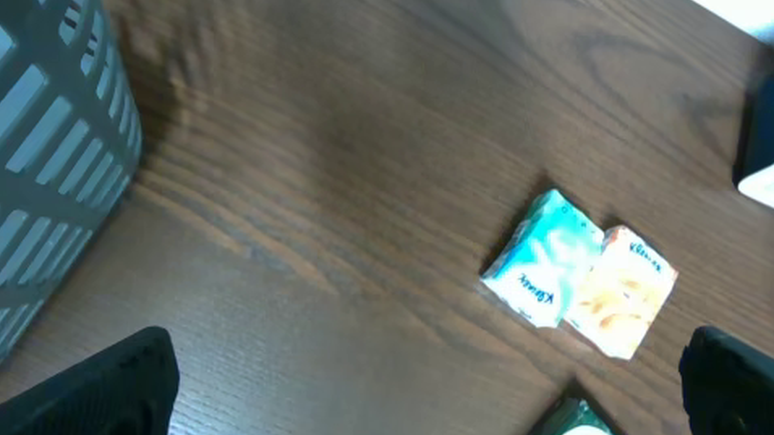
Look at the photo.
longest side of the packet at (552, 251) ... 8 cm
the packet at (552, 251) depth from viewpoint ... 33 cm
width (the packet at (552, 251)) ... 5 cm
